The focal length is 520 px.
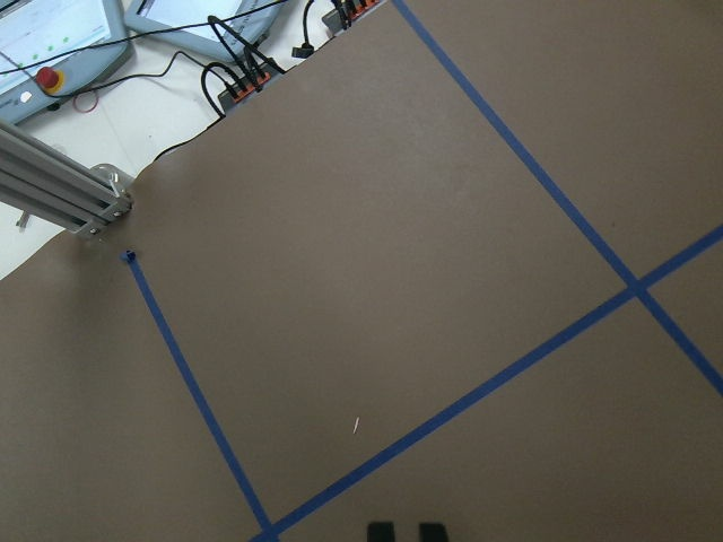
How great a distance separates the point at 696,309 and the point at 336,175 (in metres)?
0.35

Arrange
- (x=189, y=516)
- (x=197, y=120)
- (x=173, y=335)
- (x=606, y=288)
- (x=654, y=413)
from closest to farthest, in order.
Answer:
(x=654, y=413) → (x=606, y=288) → (x=189, y=516) → (x=173, y=335) → (x=197, y=120)

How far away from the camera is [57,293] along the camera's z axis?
59.1 cm

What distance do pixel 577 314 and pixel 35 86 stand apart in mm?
799

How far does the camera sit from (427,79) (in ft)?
1.79

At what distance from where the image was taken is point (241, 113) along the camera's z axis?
58.9 centimetres

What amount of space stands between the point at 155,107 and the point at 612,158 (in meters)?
0.60

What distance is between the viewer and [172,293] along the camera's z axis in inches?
21.92

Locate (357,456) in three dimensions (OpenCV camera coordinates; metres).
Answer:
(-0.005, 0.170, 0.473)

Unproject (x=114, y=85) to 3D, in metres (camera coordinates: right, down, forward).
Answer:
(-0.367, -0.273, 0.772)

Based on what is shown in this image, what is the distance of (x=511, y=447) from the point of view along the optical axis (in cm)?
44.5

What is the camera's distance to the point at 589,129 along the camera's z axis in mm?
492

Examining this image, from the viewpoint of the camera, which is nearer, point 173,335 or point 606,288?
point 606,288

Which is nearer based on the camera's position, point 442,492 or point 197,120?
point 442,492

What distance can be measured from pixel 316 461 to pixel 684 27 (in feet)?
1.75

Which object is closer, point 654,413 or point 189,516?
point 654,413

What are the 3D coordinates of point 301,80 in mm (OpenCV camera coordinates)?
(-69, -210, 581)

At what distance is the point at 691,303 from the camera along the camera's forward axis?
438 millimetres

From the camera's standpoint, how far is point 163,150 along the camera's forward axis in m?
0.73

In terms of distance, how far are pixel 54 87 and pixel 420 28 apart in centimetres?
54.8

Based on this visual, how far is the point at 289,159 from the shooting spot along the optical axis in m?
0.56

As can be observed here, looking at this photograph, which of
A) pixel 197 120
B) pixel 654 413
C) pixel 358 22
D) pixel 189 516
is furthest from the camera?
pixel 197 120

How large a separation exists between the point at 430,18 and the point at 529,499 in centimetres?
48.2
